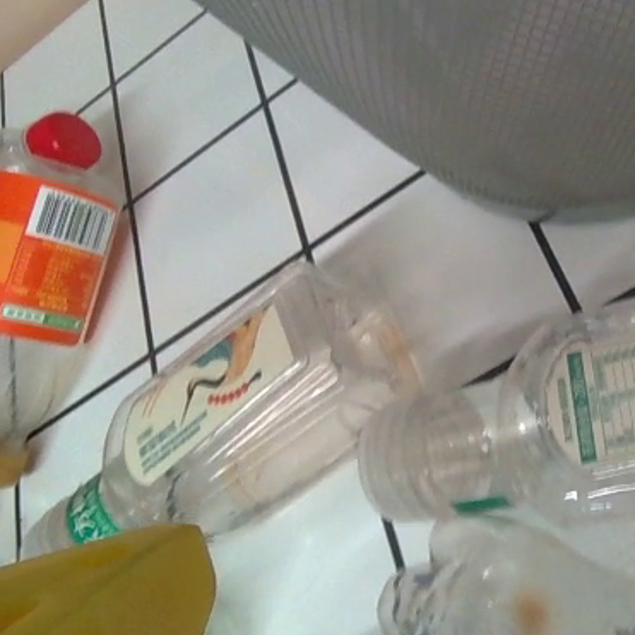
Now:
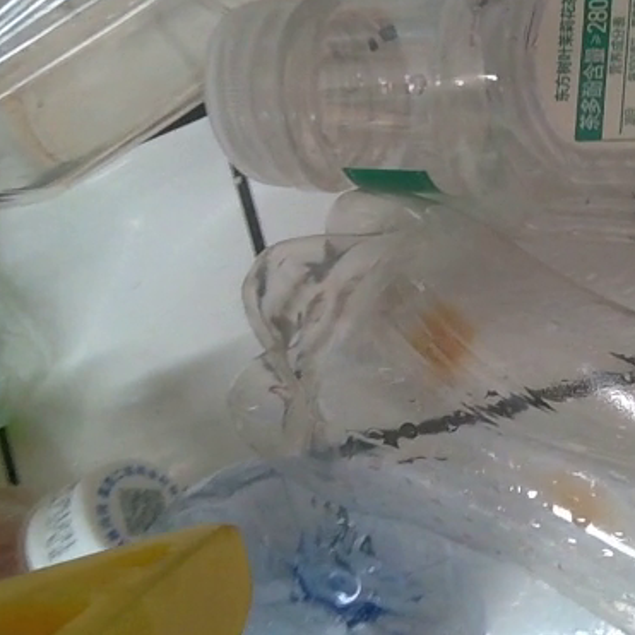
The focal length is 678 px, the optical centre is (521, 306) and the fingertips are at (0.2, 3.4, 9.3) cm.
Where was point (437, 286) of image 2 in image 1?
[510, 580]
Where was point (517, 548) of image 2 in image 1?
out of view
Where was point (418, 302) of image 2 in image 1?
[500, 593]
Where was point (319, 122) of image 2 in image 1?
[430, 474]
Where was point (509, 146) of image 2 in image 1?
[545, 473]
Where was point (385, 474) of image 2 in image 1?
out of view
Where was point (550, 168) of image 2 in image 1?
[572, 483]
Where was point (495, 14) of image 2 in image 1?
[523, 397]
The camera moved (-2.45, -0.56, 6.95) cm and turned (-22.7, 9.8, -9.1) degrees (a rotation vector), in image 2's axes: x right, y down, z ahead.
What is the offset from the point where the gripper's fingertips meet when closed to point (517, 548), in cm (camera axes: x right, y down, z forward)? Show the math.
Match in image 1: out of view, so can't triangulate
Depth by eye ≈ 15.9 cm
Right of the camera = (x − centre x) × depth / focal length = (517 − 521) × 15.9 / 678 = -0.1 cm
Down from the camera = (y − centre y) × depth / focal length = (548 − 306) × 15.9 / 678 = 5.7 cm
From the fingertips = (right, down, depth) − fingertips = (-0.1, 5.7, 15.9) − (0.2, 3.4, 9.3) = (-0.3, 2.3, 6.6) cm
If I closed now, would that point be between the fingertips? no
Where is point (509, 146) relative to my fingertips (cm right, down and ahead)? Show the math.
Match in image 1: (545, 473)
Lens distortion: small
With the camera's turn undone = (545, 473) rotated by (22.7, -9.8, 9.1) degrees = (423, 193)
Shift in x = 423 − 509 = -86 px
Pixels from centre = 423 − 521 = -98 px
Depth = (focal length × move right − pixels from centre × move ahead) / shift = (678 × (-2.45) − (-98) × 6.95) / (-86) = (-1661.1 − (-681.1)) / (-86) = -980 / (-86) = 11.4 cm
Right of the camera = (x − centre x) × depth / focal length = (509 − 521) × 11.4 / 678 = -0.2 cm
Down from the camera = (y − centre y) × depth / focal length = (146 − 306) × 11.4 / 678 = -2.7 cm
From the fingertips = (right, down, depth) − fingertips = (-0.2, -2.7, 11.4) − (0.2, 3.4, 9.3) = (-0.4, -6.1, 2.1) cm
If I closed now, would that point be between the fingertips? no
